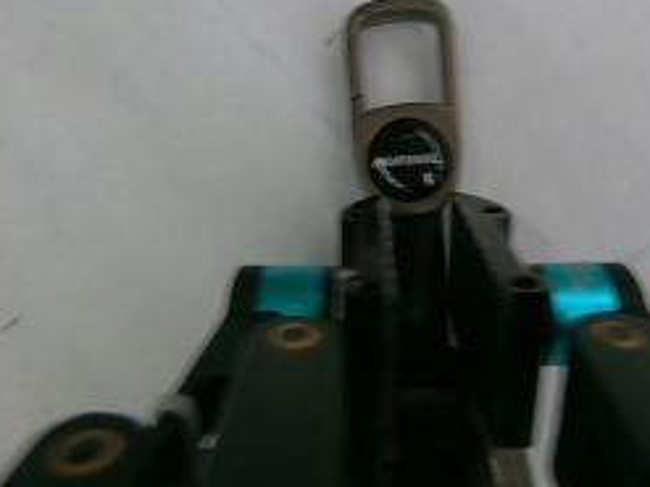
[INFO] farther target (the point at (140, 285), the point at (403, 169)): The point at (140, 285)
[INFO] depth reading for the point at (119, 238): 11.9 centimeters
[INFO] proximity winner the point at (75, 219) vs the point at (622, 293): The point at (622, 293)
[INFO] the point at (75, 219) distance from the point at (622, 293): 10.3 centimeters
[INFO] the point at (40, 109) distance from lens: 12.4 centimeters
